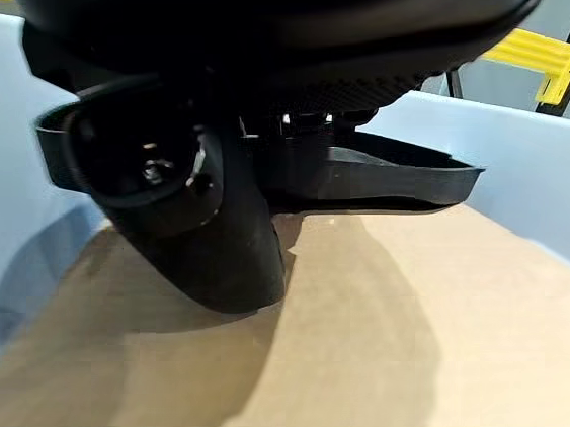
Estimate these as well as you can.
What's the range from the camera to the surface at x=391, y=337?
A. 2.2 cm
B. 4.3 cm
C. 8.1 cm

C. 8.1 cm

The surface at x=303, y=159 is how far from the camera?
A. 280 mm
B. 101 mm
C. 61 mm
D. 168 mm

B. 101 mm

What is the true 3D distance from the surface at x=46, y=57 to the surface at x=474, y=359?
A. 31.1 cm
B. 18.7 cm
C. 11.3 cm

C. 11.3 cm

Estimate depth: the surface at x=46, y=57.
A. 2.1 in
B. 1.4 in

A. 2.1 in

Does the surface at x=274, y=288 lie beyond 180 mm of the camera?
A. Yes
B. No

B. No

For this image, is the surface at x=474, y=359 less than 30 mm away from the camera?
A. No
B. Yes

A. No

